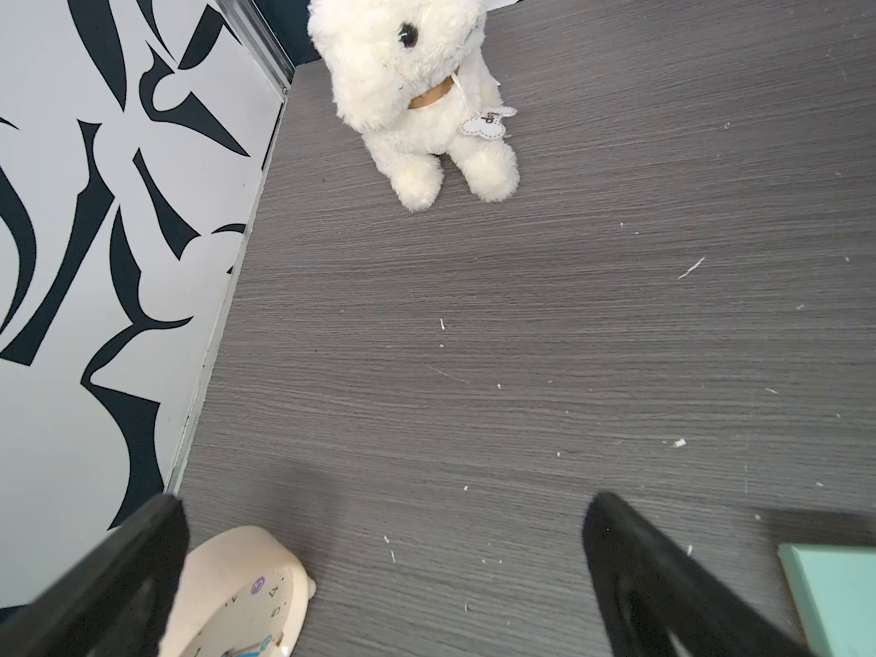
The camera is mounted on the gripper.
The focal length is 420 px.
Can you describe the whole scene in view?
A dark grey wood-grain surface, scattered with small pale specks, fills most of the view, with a fluffy cream plush toy sitting at the top. A white panel with bold black shapes runs along the left side. Near the bottom are a pale round clock, two dark gripper fingers and the corner of a mint green object.
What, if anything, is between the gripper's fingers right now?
The gripper isn't holding anything; its fingers are open above the surface.
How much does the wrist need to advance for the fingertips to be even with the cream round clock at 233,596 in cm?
7.4 centimetres.
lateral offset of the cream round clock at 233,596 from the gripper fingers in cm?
Left by 8.2 centimetres.
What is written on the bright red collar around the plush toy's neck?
The collar is brown, not red, and no writing is readable on it.
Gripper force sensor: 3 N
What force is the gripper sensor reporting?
The gripper force sensor reads 3 N.
